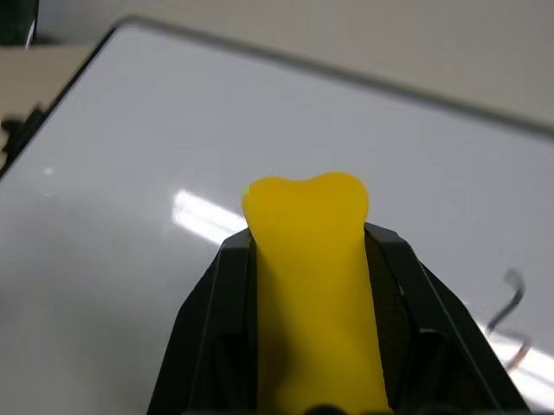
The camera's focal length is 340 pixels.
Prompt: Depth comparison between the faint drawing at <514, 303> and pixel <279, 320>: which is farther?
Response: The faint drawing at <514, 303>

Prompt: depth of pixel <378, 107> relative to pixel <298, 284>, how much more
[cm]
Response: 6.7 cm

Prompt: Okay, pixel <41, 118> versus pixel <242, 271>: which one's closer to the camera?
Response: Pixel <242, 271>

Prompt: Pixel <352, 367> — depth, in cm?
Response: 7.7 cm

